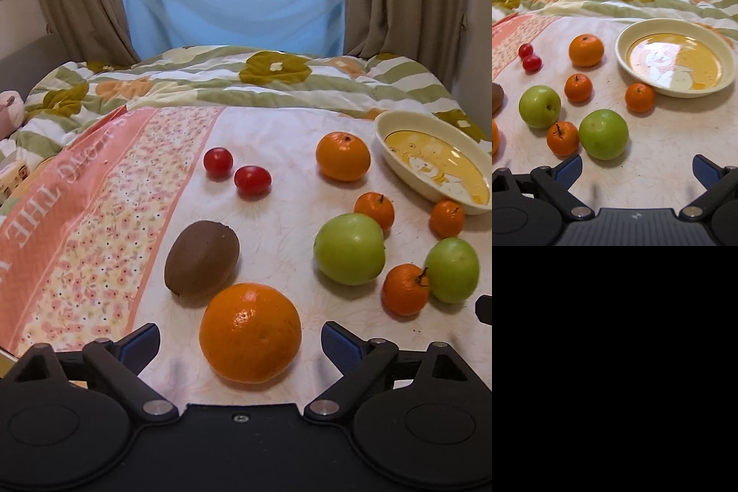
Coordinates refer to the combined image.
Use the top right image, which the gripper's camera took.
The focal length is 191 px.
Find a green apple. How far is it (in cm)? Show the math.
Location: (603, 134)
Opposite edges: (588, 114), (620, 155)
Span in pixels = √((620 - 588)² + (155 - 114)²) = 52 px
True span ≈ 5.2 cm
Depth = focal length · true span / span in pixels = 191 · 5.2 / 52 = 19.1 cm
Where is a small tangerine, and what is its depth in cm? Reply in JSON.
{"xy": [562, 138], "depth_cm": 18.9}
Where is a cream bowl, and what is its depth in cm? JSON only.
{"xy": [732, 67], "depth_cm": 26.3}
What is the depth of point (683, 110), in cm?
24.7
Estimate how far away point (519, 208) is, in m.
0.05
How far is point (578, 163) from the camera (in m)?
0.12
